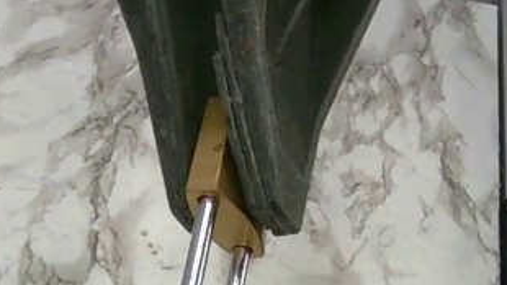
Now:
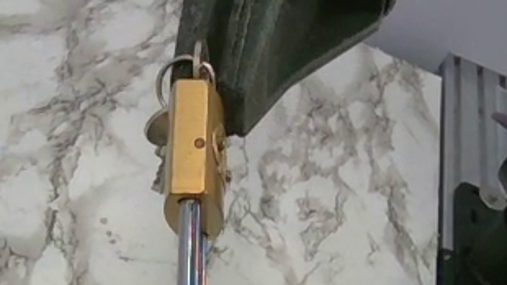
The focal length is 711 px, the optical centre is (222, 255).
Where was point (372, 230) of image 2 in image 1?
[424, 193]
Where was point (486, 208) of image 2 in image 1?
out of view
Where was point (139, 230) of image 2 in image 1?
[179, 236]
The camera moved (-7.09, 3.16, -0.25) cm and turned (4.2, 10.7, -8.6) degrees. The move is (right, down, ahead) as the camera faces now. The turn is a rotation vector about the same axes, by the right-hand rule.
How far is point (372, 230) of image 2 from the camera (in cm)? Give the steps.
In image 1: (424, 193)
Lens distortion: small
With the camera's turn undone = (424, 193) rotated by (-4.2, -10.7, 8.6) degrees = (289, 266)
Disparity in x = 289 − 372 = -83 px
Pixels from centre = 289 − 222 = 67 px
Depth = (focal length × move right − pixels from centre × move ahead) / disparity = (711 × (-7.09) − 67 × (-0.25)) / (-83) = (-5040.99 − (-16.75)) / (-83) = -5024.24 / (-83) = 60.5 cm
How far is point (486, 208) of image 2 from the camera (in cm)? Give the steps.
In image 1: out of view, so can't triangulate
Depth by eye ≈ 66.5 cm
